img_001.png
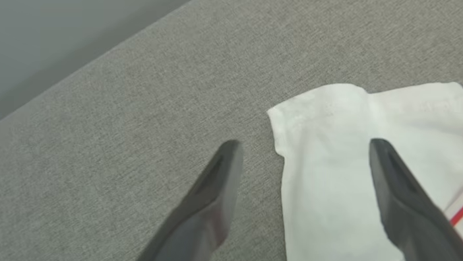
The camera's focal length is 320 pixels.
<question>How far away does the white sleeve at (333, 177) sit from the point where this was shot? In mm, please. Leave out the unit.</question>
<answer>170</answer>
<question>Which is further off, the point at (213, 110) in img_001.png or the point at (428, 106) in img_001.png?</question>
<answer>point at (213, 110) in img_001.png</answer>
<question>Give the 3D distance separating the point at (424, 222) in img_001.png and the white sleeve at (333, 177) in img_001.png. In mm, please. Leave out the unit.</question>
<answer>105</answer>
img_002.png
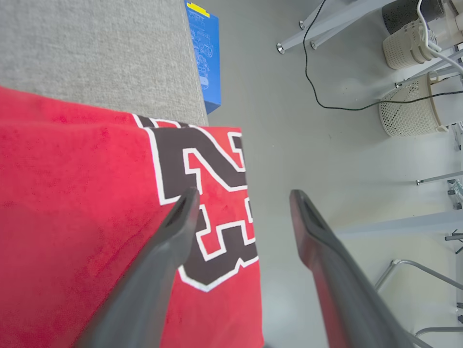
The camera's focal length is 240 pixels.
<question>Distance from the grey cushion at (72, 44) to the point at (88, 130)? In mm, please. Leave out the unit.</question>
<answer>51</answer>
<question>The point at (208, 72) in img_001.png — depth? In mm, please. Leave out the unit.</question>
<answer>221</answer>
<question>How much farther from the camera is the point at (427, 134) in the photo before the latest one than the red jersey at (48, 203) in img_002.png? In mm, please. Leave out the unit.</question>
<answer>55</answer>
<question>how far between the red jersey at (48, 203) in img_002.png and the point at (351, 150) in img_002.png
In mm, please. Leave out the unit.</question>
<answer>1281</answer>
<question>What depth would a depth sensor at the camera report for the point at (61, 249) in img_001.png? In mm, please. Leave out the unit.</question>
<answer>203</answer>
